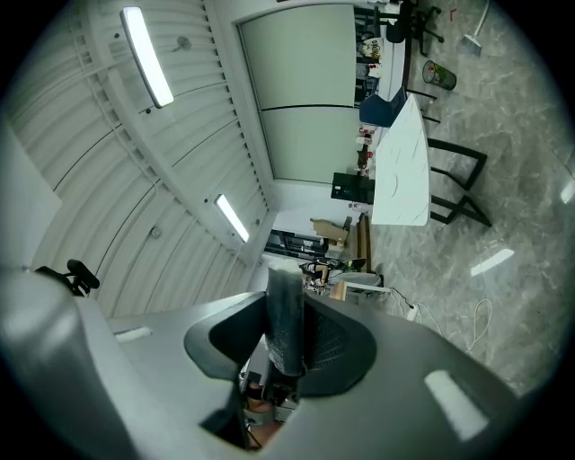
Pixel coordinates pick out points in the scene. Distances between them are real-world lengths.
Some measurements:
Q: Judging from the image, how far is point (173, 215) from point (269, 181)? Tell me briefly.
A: The distance is about 8.8ft.
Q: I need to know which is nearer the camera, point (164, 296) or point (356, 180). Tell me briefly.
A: Point (164, 296) sits closer.
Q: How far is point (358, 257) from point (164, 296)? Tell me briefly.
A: approx 13.3ft
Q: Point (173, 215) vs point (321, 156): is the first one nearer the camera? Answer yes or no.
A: Yes
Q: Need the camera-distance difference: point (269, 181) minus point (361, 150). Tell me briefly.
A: by 4.0ft
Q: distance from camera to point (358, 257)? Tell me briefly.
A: Roughly 10.6ft.
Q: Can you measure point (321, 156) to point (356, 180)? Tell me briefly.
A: About 3.3ft.
